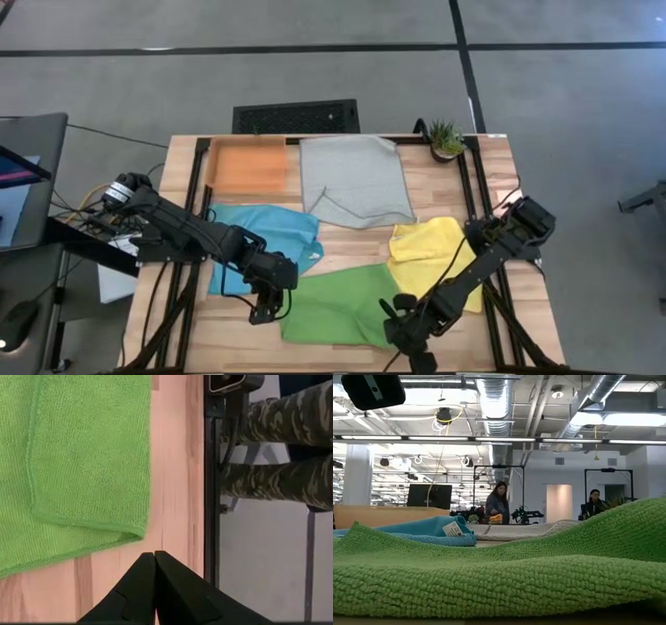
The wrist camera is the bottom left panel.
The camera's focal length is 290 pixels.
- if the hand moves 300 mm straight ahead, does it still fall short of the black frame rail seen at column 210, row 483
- no
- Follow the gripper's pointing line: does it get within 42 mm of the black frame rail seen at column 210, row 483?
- no
